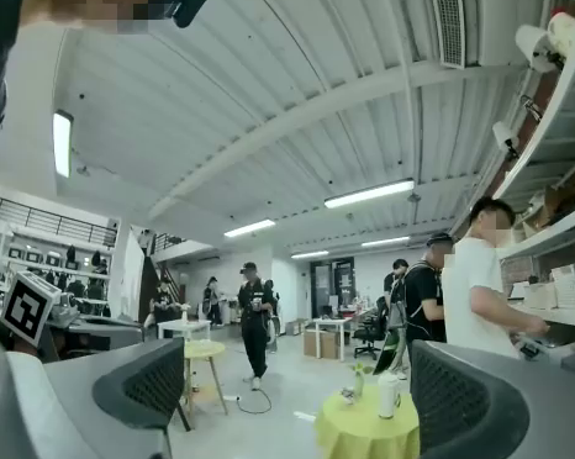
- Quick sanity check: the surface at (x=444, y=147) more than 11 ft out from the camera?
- No.
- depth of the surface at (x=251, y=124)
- Around 6.1 ft.
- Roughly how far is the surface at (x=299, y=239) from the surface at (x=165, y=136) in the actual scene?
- Around 14.4 ft.
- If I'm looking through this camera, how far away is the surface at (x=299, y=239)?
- Around 18.5 ft.
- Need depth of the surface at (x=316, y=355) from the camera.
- Around 10.2 ft.
